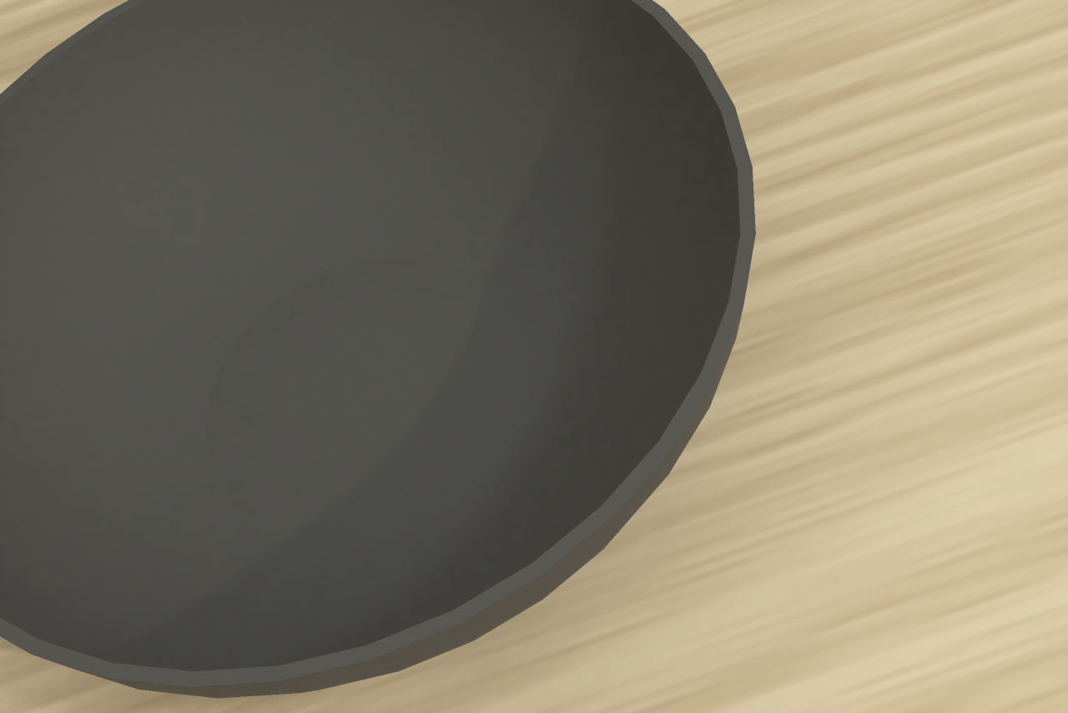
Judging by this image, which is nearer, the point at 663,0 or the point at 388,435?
the point at 388,435

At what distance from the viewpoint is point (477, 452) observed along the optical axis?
0.399m

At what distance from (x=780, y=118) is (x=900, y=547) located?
0.395ft

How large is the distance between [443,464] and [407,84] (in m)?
0.099

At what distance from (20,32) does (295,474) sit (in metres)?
0.189

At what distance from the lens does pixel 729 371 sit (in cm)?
40.1

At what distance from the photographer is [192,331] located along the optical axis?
43.4cm

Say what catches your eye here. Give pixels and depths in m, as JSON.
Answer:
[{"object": "bowl", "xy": [347, 324], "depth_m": 0.427}]

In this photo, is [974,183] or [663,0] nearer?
[974,183]

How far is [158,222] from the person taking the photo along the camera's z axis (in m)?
0.439

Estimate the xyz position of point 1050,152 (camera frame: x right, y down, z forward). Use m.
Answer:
(0.119, -0.047, 0.415)

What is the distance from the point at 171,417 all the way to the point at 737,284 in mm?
149

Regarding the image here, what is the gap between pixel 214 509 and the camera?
0.405m

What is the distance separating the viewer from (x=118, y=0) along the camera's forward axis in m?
0.517

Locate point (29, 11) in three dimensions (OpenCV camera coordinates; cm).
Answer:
(-14.6, -10.0, 52.2)

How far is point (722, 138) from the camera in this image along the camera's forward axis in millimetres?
369

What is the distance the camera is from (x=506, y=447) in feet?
1.305
